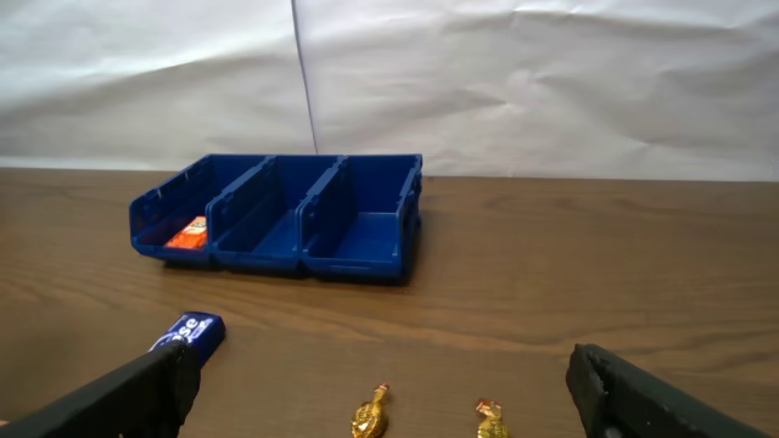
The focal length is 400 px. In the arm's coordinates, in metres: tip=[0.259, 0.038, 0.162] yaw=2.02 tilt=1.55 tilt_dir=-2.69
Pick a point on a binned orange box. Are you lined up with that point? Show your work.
Binned orange box: at (188, 239)
Spot straight below the gripper: below the image
Gap right in the image: about -0.239 m
Gap up in the image: about 0.299 m
Image right, in the arm's axes = (cos(yaw), sin(yaw)) = (cos(2.02), sin(2.02)) = (-0.434, 0.901)
Image up, in the arm's axes = (-sin(yaw), cos(yaw)) = (-0.901, -0.434)
Move = gap right * image right + gap up * image up = -0.239 * (-0.434, 0.901) + 0.299 * (-0.901, -0.434) = (-0.166, -0.345) m
Goal = tip + move = (0.259, 0.038) + (-0.166, -0.345) = (0.093, -0.307) m
Distance to move = sqrt((-0.166)^2 + (-0.345)^2) = 0.383 m
Lined up (within 0.02 m)? 0.383 >= 0.02, so no
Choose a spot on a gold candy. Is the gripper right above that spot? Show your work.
Gold candy: at (369, 420)
Spot straight below the gripper: below the image
Gap right in the image: about -0.027 m
Gap up in the image: about 0.087 m
Image right, in the arm's axes = (cos(yaw), sin(yaw)) = (cos(2.02), sin(2.02)) = (-0.434, 0.901)
Image up, in the arm's axes = (-sin(yaw), cos(yaw)) = (-0.901, -0.434)
Move = gap right * image right + gap up * image up = -0.027 * (-0.434, 0.901) + 0.087 * (-0.901, -0.434) = (-0.067, -0.062) m
Goal = tip + move = (0.259, 0.038) + (-0.067, -0.062) = (0.192, -0.024) m
Distance to move = sqrt((-0.067)^2 + (-0.062)^2) = 0.091 m
Lined up (within 0.02 m)? 0.091 >= 0.02, so no
